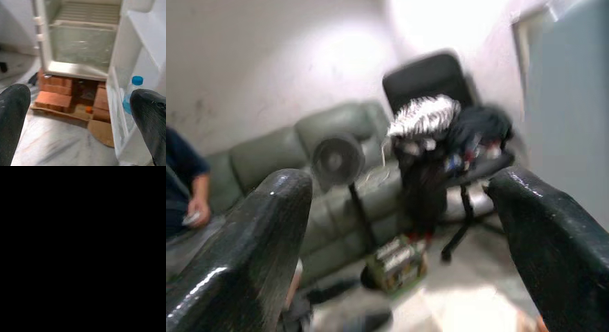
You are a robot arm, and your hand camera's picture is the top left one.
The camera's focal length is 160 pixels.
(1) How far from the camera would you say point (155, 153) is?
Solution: Around 7.7 cm.
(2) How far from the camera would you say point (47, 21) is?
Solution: Around 77.7 cm.
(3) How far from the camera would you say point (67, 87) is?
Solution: Around 95.0 cm.
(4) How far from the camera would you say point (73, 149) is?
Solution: Around 83.1 cm.
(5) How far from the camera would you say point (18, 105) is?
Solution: Around 7.6 cm.
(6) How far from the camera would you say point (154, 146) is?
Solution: Around 7.7 cm.
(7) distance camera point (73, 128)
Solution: Around 90.5 cm.
